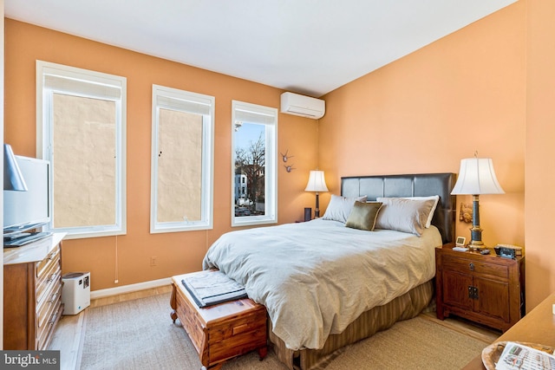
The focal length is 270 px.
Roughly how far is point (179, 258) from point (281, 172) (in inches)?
78.5

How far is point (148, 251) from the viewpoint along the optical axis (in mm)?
3277

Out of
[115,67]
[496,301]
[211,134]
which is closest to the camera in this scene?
[496,301]

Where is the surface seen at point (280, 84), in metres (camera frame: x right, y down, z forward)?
(0.05, -1.59, 4.21)

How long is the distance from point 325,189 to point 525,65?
268cm

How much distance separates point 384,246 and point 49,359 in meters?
2.52

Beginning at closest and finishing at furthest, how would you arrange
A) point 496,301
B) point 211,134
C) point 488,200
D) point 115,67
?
1. point 496,301
2. point 488,200
3. point 115,67
4. point 211,134

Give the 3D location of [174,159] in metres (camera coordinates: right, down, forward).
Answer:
(-1.37, -0.34, 3.55)

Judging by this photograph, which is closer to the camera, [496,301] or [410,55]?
[496,301]

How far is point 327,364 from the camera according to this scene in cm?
181

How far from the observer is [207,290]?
2.03 metres

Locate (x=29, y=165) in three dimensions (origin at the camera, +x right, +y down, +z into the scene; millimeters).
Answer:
(-2084, -167, 2232)

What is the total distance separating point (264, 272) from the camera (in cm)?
184

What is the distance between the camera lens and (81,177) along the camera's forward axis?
3.02 m

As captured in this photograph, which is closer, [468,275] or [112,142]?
[468,275]

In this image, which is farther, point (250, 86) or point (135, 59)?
point (250, 86)

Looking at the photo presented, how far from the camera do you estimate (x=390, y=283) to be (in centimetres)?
211

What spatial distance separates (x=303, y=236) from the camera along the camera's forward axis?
2.58 meters

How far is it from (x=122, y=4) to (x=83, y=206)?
84.2 inches

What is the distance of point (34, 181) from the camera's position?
7.51ft

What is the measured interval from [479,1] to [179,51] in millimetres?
3108

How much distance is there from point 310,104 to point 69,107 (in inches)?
128

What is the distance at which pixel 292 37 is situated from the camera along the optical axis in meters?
2.93
